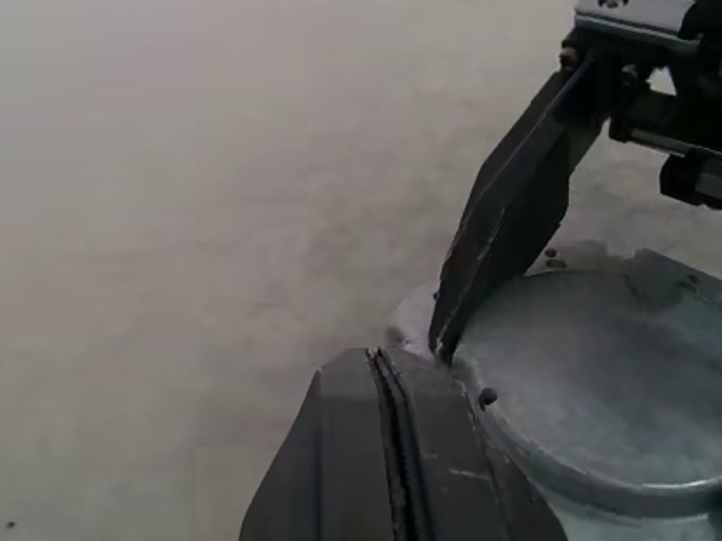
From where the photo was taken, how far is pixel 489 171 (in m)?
0.15

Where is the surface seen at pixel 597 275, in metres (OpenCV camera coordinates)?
(0.056, 0.002, 0.168)

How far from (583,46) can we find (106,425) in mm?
142

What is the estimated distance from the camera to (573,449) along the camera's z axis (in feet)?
0.42

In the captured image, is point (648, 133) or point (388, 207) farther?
point (388, 207)

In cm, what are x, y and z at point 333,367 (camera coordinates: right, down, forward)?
(-0.4, 1.3, 8.7)

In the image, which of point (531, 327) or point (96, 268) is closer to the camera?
point (531, 327)

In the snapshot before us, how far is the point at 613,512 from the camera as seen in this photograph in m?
0.12

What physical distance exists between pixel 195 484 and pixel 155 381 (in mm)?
37

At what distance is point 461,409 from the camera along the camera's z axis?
7.6cm

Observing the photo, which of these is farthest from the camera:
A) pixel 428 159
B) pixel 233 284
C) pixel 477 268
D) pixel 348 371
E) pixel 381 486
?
pixel 428 159

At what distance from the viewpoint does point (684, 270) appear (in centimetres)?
17.0

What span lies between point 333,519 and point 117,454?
0.12 metres

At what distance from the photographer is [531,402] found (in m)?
0.14

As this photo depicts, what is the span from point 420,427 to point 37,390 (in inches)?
5.50

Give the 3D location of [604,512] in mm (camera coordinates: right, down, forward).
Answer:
(44, 44, 125)

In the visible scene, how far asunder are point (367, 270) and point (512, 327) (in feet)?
0.25

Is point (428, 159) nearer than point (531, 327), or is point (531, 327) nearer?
point (531, 327)

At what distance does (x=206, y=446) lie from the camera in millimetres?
165

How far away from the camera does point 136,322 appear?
0.20 metres

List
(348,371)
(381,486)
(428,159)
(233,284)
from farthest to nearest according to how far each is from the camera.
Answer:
(428,159)
(233,284)
(348,371)
(381,486)

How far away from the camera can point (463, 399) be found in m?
0.08

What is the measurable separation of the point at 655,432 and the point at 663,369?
1.8 centimetres
